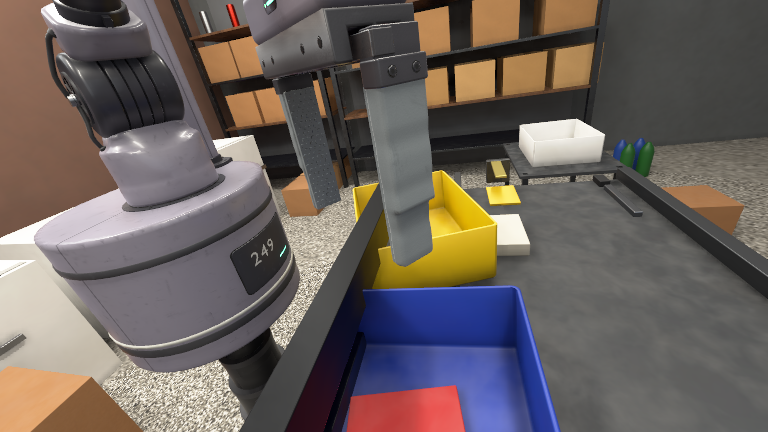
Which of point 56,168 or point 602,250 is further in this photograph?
point 56,168

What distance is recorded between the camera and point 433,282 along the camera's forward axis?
0.561m

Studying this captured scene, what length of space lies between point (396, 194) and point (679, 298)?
0.583 meters

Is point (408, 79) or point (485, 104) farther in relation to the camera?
point (485, 104)

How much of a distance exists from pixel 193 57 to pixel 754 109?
18.692 feet

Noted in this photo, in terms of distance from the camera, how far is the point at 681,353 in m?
0.396

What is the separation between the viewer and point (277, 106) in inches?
130.79

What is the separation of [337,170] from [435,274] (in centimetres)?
313.0

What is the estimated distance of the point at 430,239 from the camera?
175mm

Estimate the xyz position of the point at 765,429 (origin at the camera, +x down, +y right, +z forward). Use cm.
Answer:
(22.4, 40.1, 31.3)

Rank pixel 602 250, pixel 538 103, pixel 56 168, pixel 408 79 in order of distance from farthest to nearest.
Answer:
1. pixel 538 103
2. pixel 56 168
3. pixel 602 250
4. pixel 408 79

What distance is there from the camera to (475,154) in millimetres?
3626

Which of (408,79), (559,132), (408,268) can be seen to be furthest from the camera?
(559,132)

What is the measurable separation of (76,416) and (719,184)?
402.6cm

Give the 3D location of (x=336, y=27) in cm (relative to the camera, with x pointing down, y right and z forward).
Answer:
(-7.6, -1.9, 12.1)

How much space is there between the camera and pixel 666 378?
1.220ft

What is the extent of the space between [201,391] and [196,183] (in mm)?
1439

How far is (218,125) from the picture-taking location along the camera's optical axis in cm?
382.1

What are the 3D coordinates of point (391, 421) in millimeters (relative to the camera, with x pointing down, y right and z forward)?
(246, 9, 357)

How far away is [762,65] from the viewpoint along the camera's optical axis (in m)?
2.736

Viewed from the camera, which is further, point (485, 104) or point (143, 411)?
point (485, 104)

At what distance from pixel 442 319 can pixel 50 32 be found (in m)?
0.612

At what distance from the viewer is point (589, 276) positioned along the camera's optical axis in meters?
0.543
